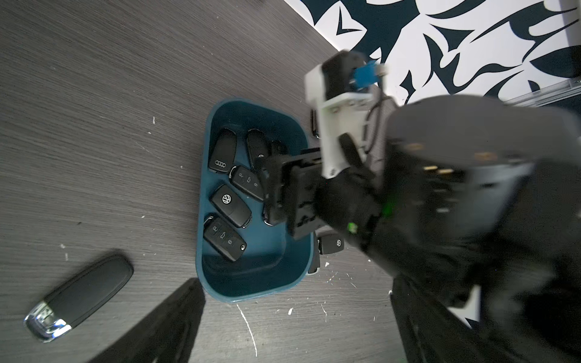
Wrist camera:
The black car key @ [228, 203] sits 11.6 inches from the camera.
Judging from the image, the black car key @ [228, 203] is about 2.6 inches long.
